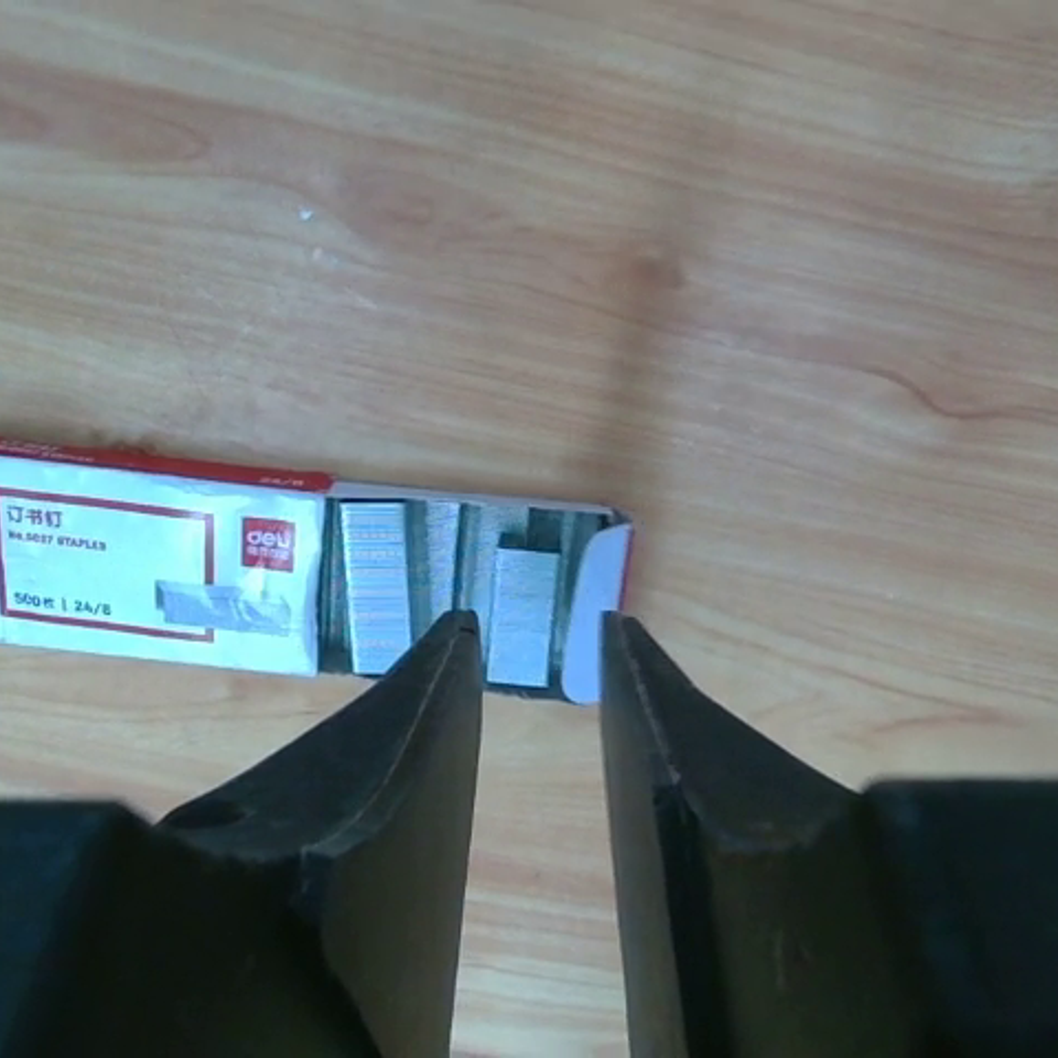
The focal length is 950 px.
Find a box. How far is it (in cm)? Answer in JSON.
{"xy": [148, 563], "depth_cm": 17.7}
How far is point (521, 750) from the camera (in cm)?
20.3
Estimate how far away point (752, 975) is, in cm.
5.4
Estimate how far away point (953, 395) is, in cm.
17.6
